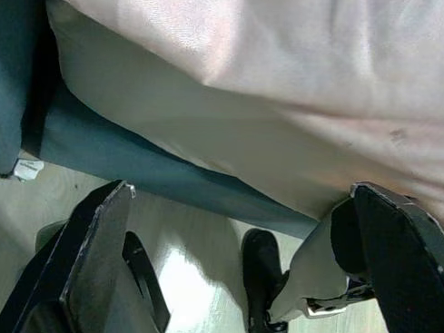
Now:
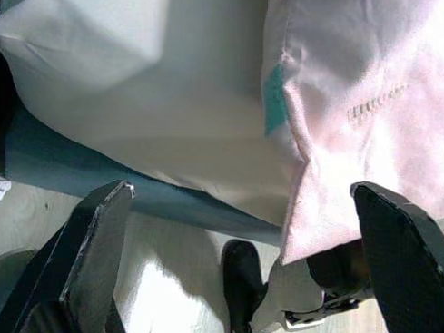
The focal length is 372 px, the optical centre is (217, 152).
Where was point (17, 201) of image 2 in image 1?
[49, 181]
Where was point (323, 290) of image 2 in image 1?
[348, 276]
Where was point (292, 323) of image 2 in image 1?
[314, 310]
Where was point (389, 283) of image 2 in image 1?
on the gripper
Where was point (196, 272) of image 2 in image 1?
[218, 259]
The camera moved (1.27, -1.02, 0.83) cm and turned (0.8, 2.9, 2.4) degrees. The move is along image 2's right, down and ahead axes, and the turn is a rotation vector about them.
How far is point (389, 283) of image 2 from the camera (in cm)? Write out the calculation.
Match in image 1: it moves with the camera, so can't triangulate
Estimated depth: about 8.9 cm
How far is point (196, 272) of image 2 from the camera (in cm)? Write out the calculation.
Match in image 1: (218, 259)
Lens distortion: small
Without the rotation = (218, 259) rotated by (-0.8, -2.9, -2.4) degrees = (204, 265)
Disparity in x = 204 - 196 = 8 px, too small to triangulate
Estimated depth: about 64.9 cm
